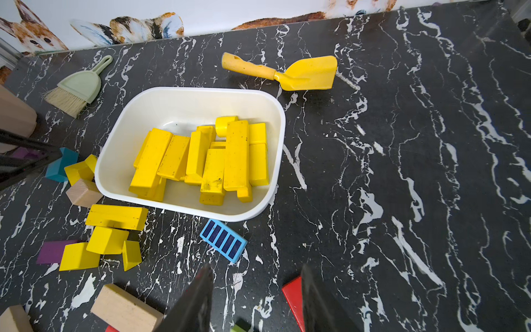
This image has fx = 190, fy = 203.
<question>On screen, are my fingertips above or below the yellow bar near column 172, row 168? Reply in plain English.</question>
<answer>In the picture, the fingertips are below the yellow bar near column 172, row 168.</answer>
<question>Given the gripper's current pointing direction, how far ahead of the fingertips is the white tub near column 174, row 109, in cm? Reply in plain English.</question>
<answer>The approach-axis offset between the TCP and the white tub near column 174, row 109 is 25.5 cm.</answer>
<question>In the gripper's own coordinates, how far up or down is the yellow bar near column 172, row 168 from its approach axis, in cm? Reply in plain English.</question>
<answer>In the end effector's frame, the vertical correction needed to align with the yellow bar near column 172, row 168 is 2.5 cm down.</answer>
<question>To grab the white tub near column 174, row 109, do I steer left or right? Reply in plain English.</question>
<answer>The white tub near column 174, row 109 lies to the gripper's left.</answer>
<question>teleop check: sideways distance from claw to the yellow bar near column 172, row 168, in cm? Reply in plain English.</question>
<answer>The lateral shift required before the jaws line up with the yellow bar near column 172, row 168 is 11.7 cm left.</answer>
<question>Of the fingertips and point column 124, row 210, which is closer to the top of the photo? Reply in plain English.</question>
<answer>Point column 124, row 210 is nearer the top of the photo than the fingertips.</answer>
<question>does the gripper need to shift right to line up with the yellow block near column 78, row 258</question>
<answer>no</answer>
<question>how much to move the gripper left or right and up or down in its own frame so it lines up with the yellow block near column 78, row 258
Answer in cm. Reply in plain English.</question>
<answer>In the gripper's own frame, pointing the fingers straight at the yellow block near column 78, row 258 calls for a shift of 23.8 cm left and 12.1 cm down.</answer>
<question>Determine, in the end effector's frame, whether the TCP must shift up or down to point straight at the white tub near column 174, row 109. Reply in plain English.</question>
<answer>For pointing at the white tub near column 174, row 109, the required vertical shift in the tool frame is up.</answer>
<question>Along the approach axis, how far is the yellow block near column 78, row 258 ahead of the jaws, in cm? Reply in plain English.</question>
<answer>The approach-axis offset between the TCP and the yellow block near column 78, row 258 is 10.5 cm.</answer>
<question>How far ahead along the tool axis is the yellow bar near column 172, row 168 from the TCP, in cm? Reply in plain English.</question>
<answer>In the pointing direction, the distance still to close between the jaws and the yellow bar near column 172, row 168 is 16.1 cm.</answer>
